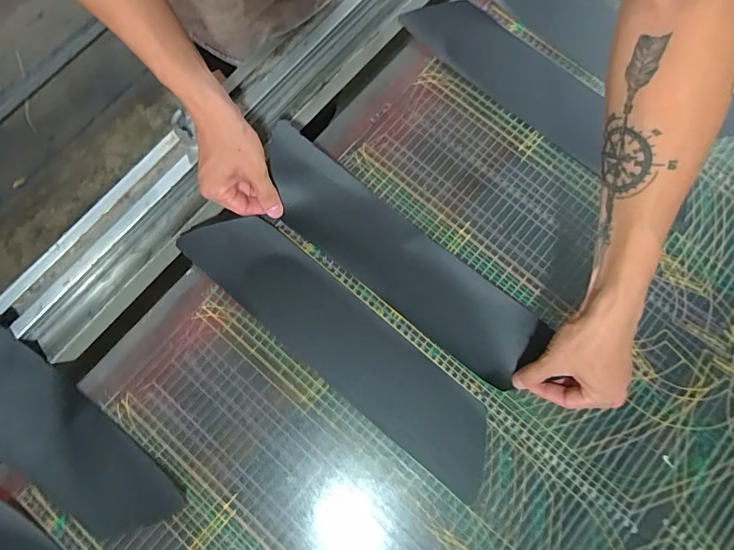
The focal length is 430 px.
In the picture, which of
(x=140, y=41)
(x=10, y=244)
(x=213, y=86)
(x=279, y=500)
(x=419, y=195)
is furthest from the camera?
(x=10, y=244)

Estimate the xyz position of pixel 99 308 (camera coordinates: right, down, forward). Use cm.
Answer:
(-30.8, 3.8, 47.8)

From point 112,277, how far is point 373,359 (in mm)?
316

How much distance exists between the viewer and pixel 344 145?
0.528m

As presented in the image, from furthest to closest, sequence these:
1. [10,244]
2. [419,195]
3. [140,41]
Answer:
[10,244], [419,195], [140,41]

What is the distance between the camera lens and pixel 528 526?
17.46 inches

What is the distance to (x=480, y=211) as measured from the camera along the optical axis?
0.513 m

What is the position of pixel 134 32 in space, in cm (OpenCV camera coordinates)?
(-20.0, -20.8, 35.6)

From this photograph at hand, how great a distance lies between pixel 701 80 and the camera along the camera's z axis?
295 mm

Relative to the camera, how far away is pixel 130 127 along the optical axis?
4.395 feet

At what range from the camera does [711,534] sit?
445mm

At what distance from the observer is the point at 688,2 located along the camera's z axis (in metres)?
0.283

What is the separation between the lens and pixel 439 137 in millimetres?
532

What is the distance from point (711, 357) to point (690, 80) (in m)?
0.329

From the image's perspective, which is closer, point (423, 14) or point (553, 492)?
point (553, 492)

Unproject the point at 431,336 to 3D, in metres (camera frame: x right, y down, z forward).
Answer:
(0.071, 0.069, 0.480)

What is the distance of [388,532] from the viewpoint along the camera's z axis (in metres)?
0.441

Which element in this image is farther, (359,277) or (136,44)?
(359,277)

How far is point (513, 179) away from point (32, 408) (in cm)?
60.4

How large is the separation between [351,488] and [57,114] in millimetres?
1534

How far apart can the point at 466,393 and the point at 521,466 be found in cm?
9.0

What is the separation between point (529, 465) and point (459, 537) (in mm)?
103

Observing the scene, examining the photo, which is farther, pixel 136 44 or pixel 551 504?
pixel 551 504
